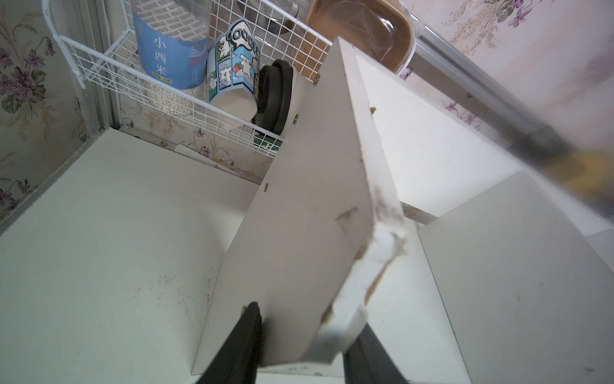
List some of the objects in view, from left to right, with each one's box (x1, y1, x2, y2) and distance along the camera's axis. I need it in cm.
- blue labeled plastic jar: [131, 0, 211, 90], 17.9 cm
- cartoon paper cup: [205, 19, 260, 129], 20.4 cm
- brown plastic container: [296, 0, 415, 72], 23.1 cm

